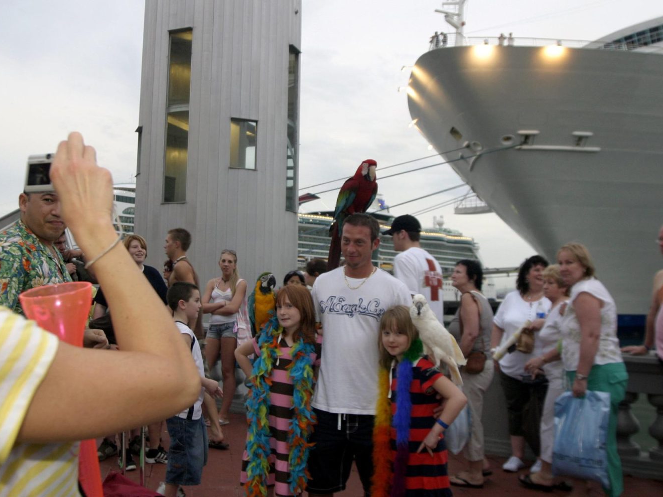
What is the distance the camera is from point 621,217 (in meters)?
13.0

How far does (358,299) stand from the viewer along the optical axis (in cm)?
309

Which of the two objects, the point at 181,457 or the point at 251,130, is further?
the point at 251,130

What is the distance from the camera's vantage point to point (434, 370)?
2.98 metres

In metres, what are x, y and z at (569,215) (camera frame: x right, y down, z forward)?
(5.45, -0.75, 13.07)

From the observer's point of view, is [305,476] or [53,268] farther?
[305,476]

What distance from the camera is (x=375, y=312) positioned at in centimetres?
306

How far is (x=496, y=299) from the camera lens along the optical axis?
3299cm

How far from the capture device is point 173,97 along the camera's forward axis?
989 centimetres

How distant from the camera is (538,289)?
4829 millimetres

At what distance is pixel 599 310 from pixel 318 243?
35.4 meters

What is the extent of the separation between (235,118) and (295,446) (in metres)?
7.28

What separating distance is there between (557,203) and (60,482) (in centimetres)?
1346

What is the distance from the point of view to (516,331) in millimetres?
4582

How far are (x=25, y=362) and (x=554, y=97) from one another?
514 inches

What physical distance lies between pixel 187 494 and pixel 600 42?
1219 centimetres

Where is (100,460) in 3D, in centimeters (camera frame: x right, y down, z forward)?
(-181, 167, 447)

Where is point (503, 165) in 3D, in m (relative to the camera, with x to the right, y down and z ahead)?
(3.96, -1.91, 13.14)

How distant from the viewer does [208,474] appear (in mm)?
4250

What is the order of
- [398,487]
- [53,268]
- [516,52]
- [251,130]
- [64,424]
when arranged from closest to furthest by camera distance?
[64,424] → [53,268] → [398,487] → [251,130] → [516,52]

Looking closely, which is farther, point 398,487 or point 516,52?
point 516,52

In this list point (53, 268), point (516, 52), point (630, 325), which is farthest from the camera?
point (630, 325)

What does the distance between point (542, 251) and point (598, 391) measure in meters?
11.3
